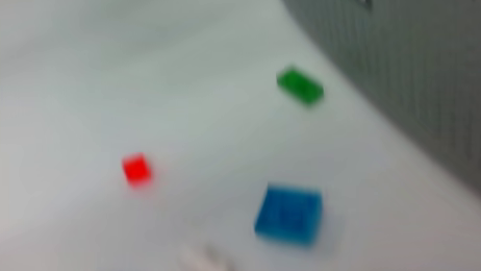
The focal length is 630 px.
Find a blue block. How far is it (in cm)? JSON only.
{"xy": [290, 212], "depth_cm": 34.7}
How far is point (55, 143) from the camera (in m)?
0.464
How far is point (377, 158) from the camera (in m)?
0.370
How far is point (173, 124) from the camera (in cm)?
44.2
